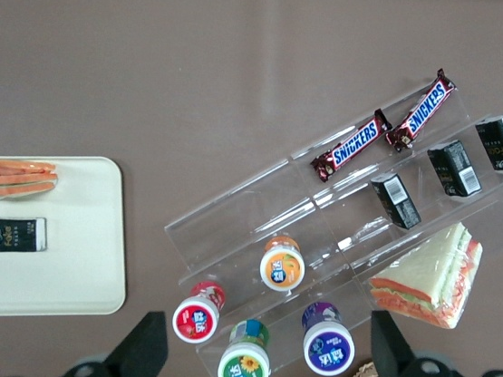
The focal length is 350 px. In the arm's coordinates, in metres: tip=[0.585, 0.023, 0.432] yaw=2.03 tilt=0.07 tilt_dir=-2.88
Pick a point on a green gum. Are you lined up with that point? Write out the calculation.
Green gum: at (246, 369)
Going straight down, the gripper lands at: (286, 209)
Offset right in the picture ≈ -0.044 m
Offset up in the picture ≈ -0.149 m
Picture right, in the arm's axes = (cos(yaw), sin(yaw)) = (cos(2.03), sin(2.03)) = (-0.443, 0.896)
Picture up, in the arm's axes = (-sin(yaw), cos(yaw)) = (-0.896, -0.443)
Move = offset right * picture right + offset up * picture up = -0.044 * (-0.443, 0.896) + (-0.149) * (-0.896, -0.443) = (0.153, 0.027) m
Target = tip + move = (0.585, 0.023) + (0.153, 0.027) = (0.738, 0.050) m
Distance to move = sqrt(0.153^2 + 0.027^2) = 0.155 m
Lined up (within 0.02 m)? 0.155 >= 0.02, so no
